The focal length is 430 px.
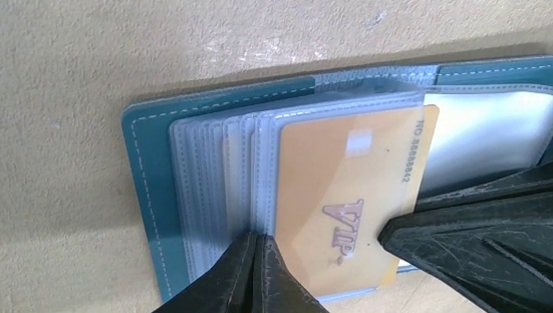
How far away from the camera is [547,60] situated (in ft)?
0.51

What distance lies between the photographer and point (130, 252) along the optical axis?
0.498ft

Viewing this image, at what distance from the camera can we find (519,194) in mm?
150

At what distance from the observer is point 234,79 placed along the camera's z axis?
128 millimetres

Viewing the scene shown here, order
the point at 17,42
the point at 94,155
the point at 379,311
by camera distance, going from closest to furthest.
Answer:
the point at 17,42 → the point at 94,155 → the point at 379,311

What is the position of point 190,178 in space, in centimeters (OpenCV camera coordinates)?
(-2.7, 0.7, 13.3)

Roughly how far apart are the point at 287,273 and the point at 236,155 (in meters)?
0.04

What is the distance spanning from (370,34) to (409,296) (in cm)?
16.3

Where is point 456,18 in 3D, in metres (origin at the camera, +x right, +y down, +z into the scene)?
(0.059, -0.046, 0.143)

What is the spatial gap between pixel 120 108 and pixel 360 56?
0.07m

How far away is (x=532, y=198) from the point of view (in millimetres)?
146

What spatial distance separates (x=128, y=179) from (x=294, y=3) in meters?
0.07

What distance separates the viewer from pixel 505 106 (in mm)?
153

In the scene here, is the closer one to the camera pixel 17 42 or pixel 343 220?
pixel 17 42

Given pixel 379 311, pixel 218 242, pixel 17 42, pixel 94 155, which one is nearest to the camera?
pixel 17 42

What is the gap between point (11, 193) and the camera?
124 millimetres

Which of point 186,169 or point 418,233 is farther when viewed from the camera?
point 418,233

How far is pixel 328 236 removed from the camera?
155 millimetres

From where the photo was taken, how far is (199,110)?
126mm

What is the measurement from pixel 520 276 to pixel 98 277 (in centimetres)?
15.4

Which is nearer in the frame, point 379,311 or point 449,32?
point 449,32

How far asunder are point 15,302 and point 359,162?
5.02 inches

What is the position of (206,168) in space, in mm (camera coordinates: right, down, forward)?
(-21, 4, 130)
